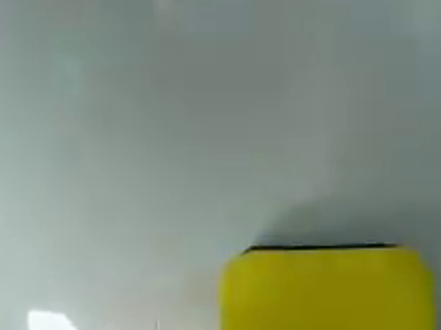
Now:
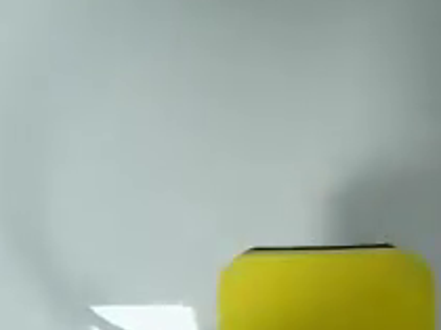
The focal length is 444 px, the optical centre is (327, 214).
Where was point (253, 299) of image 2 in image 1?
moved
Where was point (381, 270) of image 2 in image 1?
moved
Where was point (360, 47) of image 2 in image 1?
out of view
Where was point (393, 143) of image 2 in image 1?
out of view
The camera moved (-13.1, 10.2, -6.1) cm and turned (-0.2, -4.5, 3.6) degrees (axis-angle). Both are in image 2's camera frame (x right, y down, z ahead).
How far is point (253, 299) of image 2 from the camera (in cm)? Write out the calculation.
Same point in image 1: it moved, so can't triangulate
Estimated depth ≈ 9.3 cm
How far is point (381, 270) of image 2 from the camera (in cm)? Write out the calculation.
Same point in image 1: it moved, so can't triangulate
Estimated depth ≈ 9.3 cm
